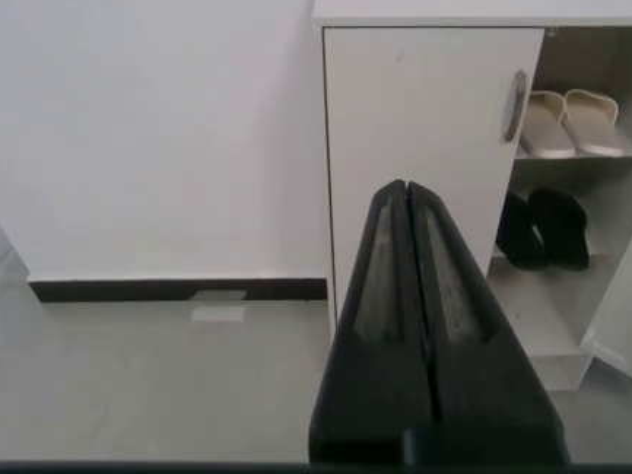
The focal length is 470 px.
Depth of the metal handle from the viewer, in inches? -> 20.4 in
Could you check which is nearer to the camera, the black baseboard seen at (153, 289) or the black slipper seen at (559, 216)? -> the black slipper
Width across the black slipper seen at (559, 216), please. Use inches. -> 3.4 in
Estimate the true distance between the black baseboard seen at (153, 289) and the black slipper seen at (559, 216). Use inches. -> 35.4 in
